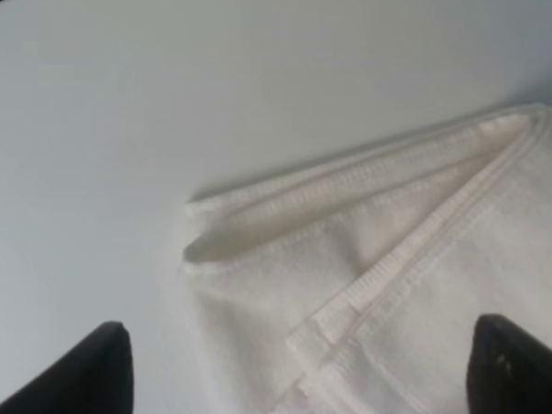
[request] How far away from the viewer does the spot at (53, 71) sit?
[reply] 26 cm
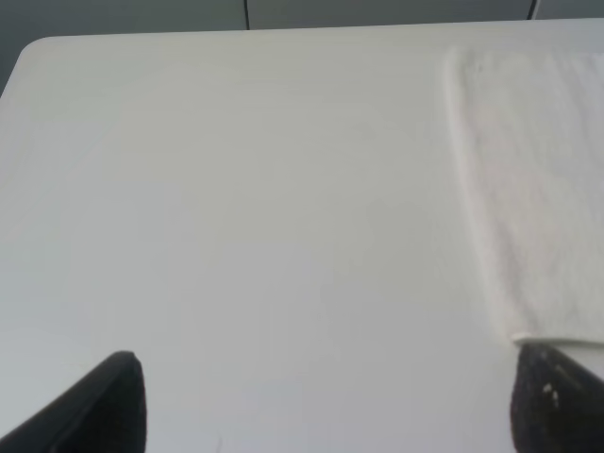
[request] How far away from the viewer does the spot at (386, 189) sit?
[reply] 50 cm
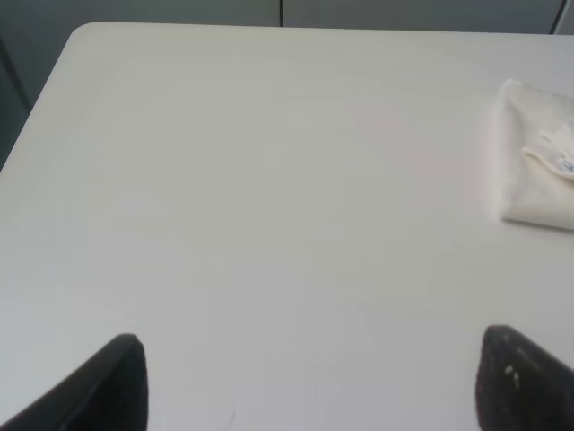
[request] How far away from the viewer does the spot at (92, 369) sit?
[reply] 9 cm
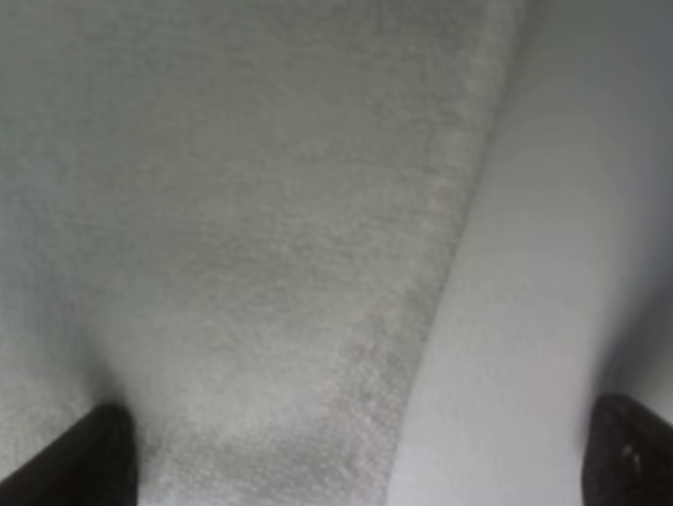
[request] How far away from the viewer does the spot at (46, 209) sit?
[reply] 11 cm
